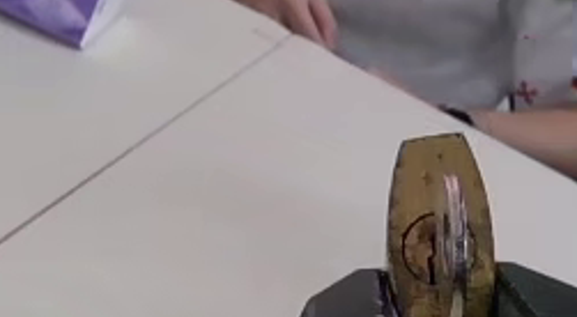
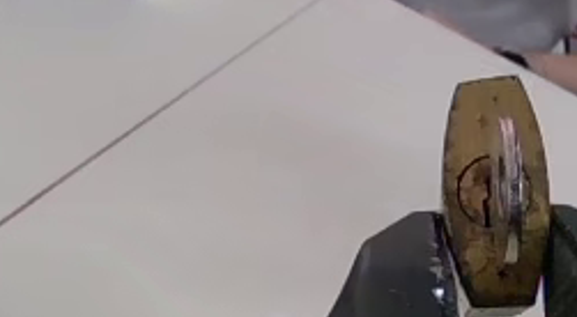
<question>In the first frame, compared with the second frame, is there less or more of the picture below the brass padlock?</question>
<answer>less</answer>
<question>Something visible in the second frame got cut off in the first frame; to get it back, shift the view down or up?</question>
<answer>down</answer>
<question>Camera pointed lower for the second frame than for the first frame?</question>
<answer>yes</answer>
